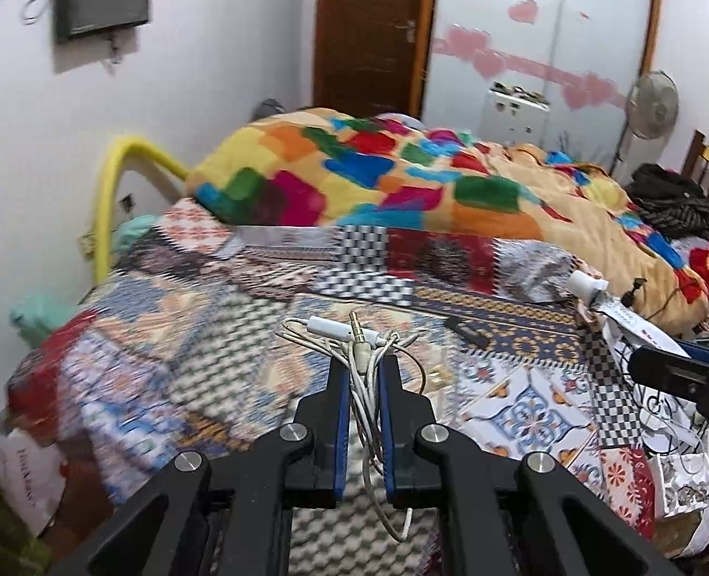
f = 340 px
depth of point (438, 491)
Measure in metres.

Around 0.064 m.

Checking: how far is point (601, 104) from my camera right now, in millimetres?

Approximately 1581 mm.

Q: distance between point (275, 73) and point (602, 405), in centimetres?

~257.7 cm

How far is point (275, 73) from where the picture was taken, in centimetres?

The camera is 207.0 cm from point (275, 73).

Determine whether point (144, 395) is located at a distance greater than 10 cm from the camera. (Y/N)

Y

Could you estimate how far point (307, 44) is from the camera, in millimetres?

It's about 2302 mm away.

